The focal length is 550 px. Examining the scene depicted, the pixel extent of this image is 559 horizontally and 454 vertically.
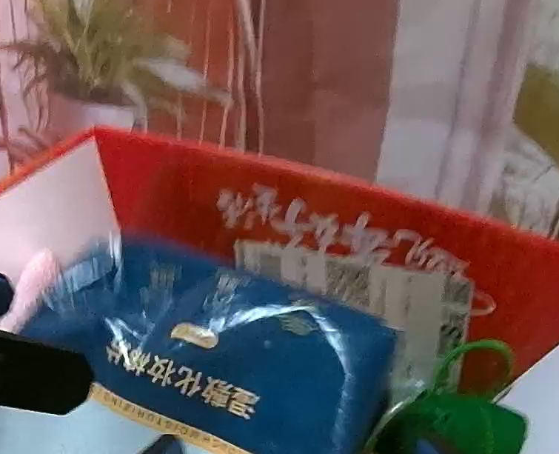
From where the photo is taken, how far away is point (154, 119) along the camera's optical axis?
0.576 m

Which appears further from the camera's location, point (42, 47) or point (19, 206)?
point (42, 47)

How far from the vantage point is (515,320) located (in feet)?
0.886

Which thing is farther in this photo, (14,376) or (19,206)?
(19,206)

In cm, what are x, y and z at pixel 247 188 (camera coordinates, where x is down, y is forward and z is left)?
(-2.2, 31.0, 1.8)

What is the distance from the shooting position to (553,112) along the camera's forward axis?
36.0 cm

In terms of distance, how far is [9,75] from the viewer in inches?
26.76

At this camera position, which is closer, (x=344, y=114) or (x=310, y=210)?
(x=310, y=210)

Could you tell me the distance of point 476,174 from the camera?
1.371 feet

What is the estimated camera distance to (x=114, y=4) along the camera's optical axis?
530 millimetres

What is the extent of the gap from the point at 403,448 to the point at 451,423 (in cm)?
2.4

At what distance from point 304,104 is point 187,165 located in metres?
0.184

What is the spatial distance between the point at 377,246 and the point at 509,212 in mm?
182

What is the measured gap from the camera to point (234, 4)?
1.514ft

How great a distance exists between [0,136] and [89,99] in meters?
0.243

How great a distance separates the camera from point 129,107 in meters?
0.588

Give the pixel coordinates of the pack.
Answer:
[238, 381]

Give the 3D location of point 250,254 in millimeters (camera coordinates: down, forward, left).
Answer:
(16, 329, 17)
